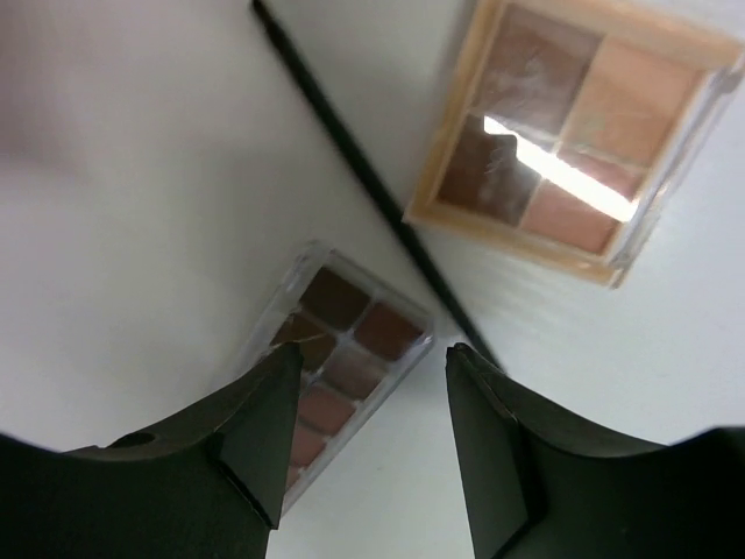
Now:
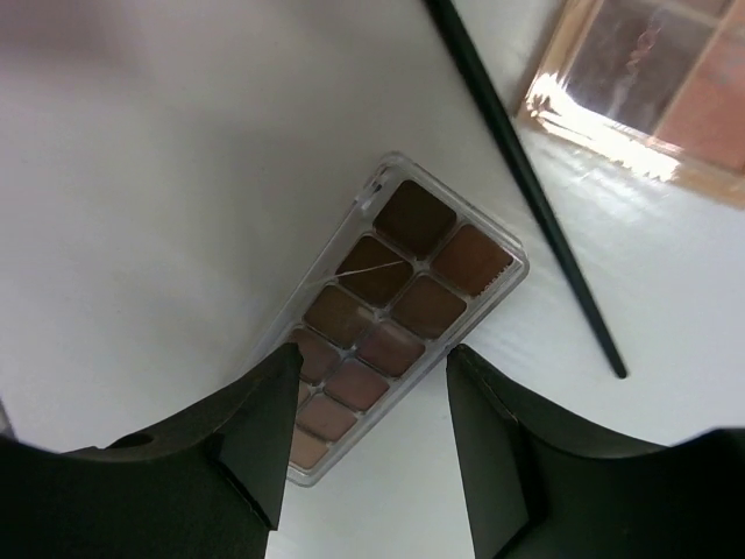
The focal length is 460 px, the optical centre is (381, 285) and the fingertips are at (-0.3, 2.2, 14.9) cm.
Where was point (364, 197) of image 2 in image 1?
[288, 281]
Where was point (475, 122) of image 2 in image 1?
[375, 217]
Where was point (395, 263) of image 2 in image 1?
[320, 336]
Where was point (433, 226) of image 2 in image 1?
[350, 305]
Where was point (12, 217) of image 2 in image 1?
out of view
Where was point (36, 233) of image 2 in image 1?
out of view
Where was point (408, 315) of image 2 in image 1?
[337, 379]
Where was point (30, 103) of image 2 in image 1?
out of view
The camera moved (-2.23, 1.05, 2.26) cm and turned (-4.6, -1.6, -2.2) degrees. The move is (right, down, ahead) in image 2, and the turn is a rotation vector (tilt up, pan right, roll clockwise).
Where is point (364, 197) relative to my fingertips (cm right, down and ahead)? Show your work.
Match in image 1: (288, 281)
Lens distortion: small
With the camera's turn undone = (288, 281) rotated by (4.6, 1.6, 2.2) degrees = (302, 241)
Shift in x = 302 - 364 = -62 px
Pixels from centre = 302 - 381 = -79 px
Depth = (focal length · move right - pixels from centre · move ahead) / shift = (460 · (-2.23) - (-79) · 2.26) / (-62) = (-1025.8 - (-178.54)) / (-62) = -847.26 / (-62) = 13.7 cm
Right of the camera = (x - centre x) · depth / focal length = (364 - 381) · 13.7 / 460 = -0.5 cm
Down from the camera = (y - centre y) · depth / focal length = (197 - 285) · 13.7 / 460 = -2.6 cm
Offset = (right, down, depth) - fingertips = (-0.5, -2.6, 13.7) - (-0.3, 2.2, 14.9) = (-0.2, -4.8, -1.2) cm
Would closing now pinch that exact spot? no
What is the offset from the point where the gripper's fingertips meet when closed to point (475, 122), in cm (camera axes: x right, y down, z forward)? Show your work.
Match in image 1: (375, 217)
Lens distortion: small
With the camera's turn undone = (375, 217) rotated by (4.6, 1.6, 2.2) degrees = (391, 179)
Shift in x = 391 - 475 = -84 px
Pixels from centre = 391 - 381 = 10 px
Depth = (focal length · move right - pixels from centre · move ahead) / shift = (460 · (-2.23) - 10 · 2.26) / (-84) = (-1025.8 - 22.6) / (-84) = -1048.4 / (-84) = 12.5 cm
Right of the camera = (x - centre x) · depth / focal length = (475 - 381) · 12.5 / 460 = 2.6 cm
Down from the camera = (y - centre y) · depth / focal length = (122 - 285) · 12.5 / 460 = -4.4 cm
Offset = (right, down, depth) - fingertips = (2.6, -4.4, 12.5) - (-0.3, 2.2, 14.9) = (2.9, -6.6, -2.4) cm
Would closing now pinch that exact spot? no
